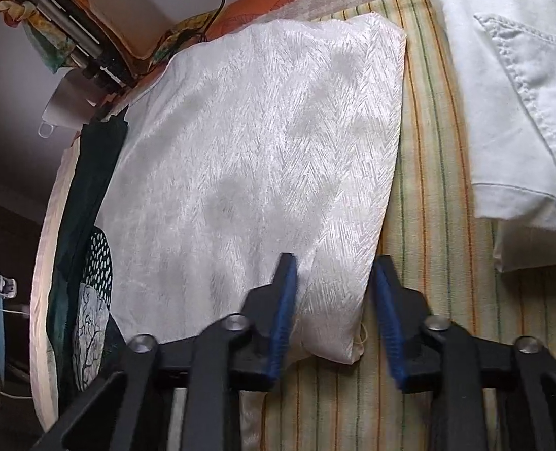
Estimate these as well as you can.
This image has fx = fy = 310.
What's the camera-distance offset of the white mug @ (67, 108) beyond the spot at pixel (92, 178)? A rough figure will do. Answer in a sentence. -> Taking the spot at pixel (92, 178) as the reference, the white mug @ (67, 108) is farther away by 108mm.
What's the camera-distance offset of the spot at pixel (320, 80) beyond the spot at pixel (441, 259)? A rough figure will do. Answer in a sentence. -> Taking the spot at pixel (441, 259) as the reference, the spot at pixel (320, 80) is farther away by 49mm.
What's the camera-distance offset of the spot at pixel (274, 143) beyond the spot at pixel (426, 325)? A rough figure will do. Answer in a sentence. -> Taking the spot at pixel (426, 325) as the reference, the spot at pixel (274, 143) is farther away by 98mm.
